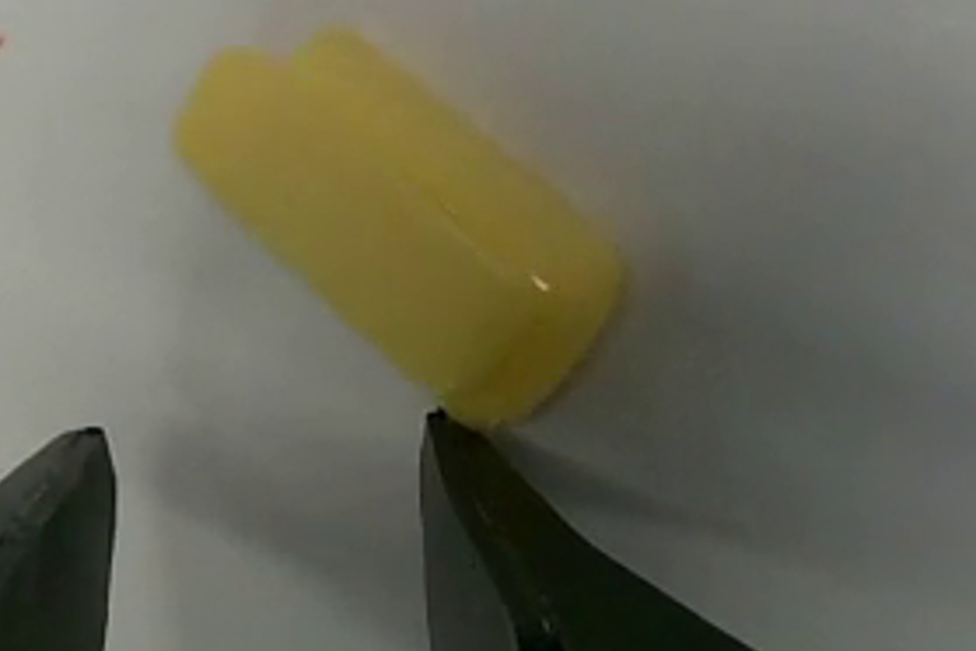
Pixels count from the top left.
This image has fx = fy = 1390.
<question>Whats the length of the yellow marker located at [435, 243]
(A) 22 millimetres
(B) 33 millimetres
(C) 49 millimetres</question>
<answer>(C)</answer>
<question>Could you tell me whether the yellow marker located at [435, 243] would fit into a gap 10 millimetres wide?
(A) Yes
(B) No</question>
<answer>(B)</answer>
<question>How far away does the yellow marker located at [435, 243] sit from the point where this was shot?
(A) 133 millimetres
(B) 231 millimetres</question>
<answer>(A)</answer>
